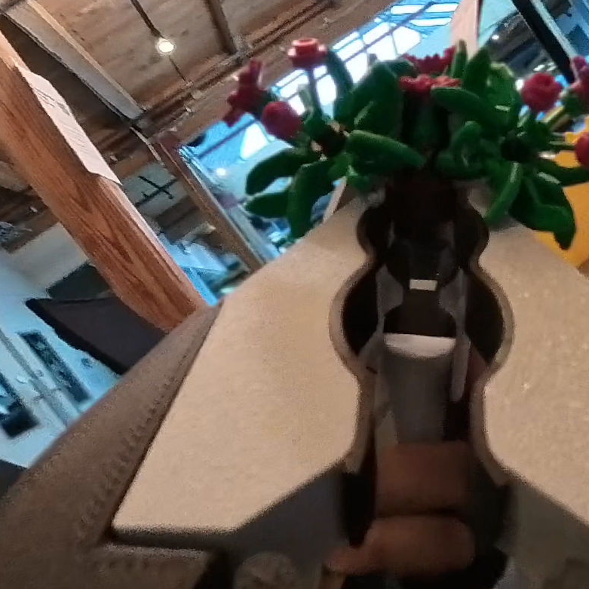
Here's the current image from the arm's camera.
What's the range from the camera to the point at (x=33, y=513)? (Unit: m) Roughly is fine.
0.08 m
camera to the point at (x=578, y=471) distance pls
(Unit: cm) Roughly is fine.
7 cm
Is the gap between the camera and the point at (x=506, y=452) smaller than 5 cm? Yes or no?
no
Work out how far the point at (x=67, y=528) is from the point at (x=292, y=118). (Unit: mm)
83 mm
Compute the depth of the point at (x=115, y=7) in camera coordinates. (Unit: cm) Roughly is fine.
481 cm
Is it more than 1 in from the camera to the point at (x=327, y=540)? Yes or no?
yes
